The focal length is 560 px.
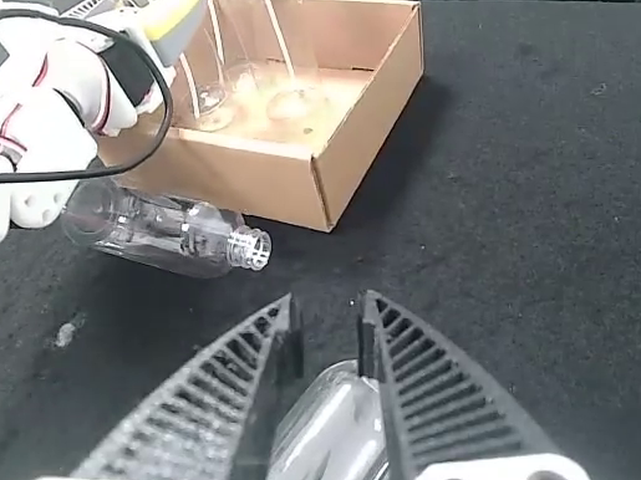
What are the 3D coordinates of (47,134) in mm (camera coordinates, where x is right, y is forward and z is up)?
(-102, 219, 40)

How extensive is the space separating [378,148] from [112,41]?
138mm

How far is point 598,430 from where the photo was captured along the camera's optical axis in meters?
0.192

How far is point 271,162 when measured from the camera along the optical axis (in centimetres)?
25.4

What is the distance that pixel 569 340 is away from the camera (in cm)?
21.5

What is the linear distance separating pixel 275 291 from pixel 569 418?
13.3 cm

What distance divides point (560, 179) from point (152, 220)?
197mm

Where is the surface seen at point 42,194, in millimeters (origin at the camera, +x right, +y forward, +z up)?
(-105, 222, 17)

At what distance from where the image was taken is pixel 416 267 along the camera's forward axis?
253 mm

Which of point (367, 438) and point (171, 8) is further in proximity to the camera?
point (171, 8)

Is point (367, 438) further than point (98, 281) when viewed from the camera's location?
No

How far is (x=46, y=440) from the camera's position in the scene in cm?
23.7

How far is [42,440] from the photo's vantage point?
23.7 centimetres

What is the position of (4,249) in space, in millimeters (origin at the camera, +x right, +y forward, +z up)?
(-172, 320, -5)

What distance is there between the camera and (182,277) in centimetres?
27.9

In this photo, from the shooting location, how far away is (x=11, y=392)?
256 millimetres

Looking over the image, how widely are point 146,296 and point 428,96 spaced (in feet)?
0.640

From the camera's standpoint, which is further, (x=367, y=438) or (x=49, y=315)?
(x=49, y=315)

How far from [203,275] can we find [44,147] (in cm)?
9.1

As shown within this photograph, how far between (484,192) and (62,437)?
21.5 centimetres

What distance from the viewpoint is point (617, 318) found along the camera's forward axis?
21.6 centimetres
